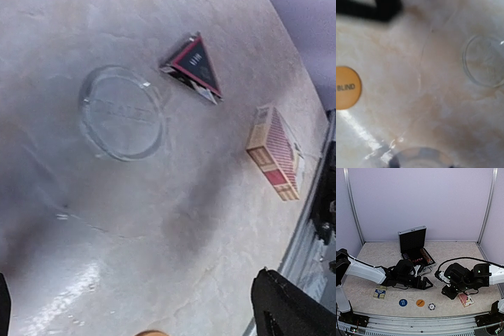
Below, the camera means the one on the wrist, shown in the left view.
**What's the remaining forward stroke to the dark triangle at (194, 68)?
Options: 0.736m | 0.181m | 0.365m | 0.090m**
0.181m

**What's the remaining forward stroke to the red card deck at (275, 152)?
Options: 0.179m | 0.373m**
0.179m

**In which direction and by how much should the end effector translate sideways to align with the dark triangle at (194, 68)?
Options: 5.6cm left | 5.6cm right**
5.6cm right

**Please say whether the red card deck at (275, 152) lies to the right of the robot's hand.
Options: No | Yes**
Yes

